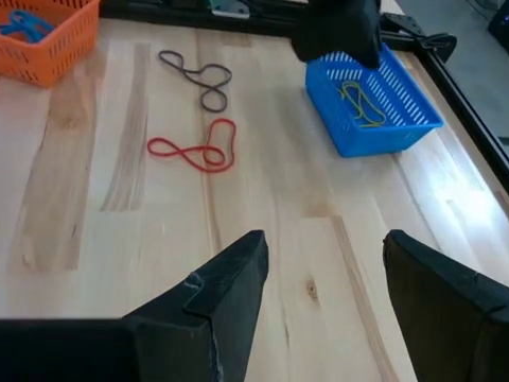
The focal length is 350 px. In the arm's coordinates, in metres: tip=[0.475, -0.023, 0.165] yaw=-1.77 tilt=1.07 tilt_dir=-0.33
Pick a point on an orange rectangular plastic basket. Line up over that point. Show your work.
Orange rectangular plastic basket: pixel (37, 63)
Spot straight below the gripper: (258, 369)
Offset right in the image: about -0.220 m
Offset up in the image: about 0.223 m
Image right, in the arm's axes = (cos(yaw), sin(yaw)) = (cos(-1.77), sin(-1.77)) = (-0.198, -0.980)
Image up, in the arm's axes = (-sin(yaw), cos(yaw)) = (0.980, -0.198)
Move = offset right * image right + offset up * image up = -0.220 * (-0.198, -0.980) + 0.223 * (0.980, -0.198) = (0.262, 0.171) m
New position = tip + move = (0.475, -0.023) + (0.262, 0.171) = (0.737, 0.148) m
Distance to move = sqrt(0.262^2 + 0.171^2) = 0.313 m
Lined up already (within 0.02 m)? 0.313 >= 0.02, so no
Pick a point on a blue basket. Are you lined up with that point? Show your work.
Blue basket: pixel (390, 89)
Spot straight below the gripper: (258, 369)
Offset right in the image: about 0.136 m
Offset up in the image: about 0.314 m
Image right, in the arm's axes = (cos(yaw), sin(yaw)) = (cos(-1.77), sin(-1.77)) = (-0.198, -0.980)
Image up, in the arm's axes = (-sin(yaw), cos(yaw)) = (0.980, -0.198)
Move = offset right * image right + offset up * image up = 0.136 * (-0.198, -0.980) + 0.314 * (0.980, -0.198) = (0.281, -0.195) m
New position = tip + move = (0.475, -0.023) + (0.281, -0.195) = (0.756, -0.218) m
Distance to move = sqrt(0.281^2 + (-0.195)^2) = 0.342 m
Lined up (within 0.02 m)? 0.342 >= 0.02, so no
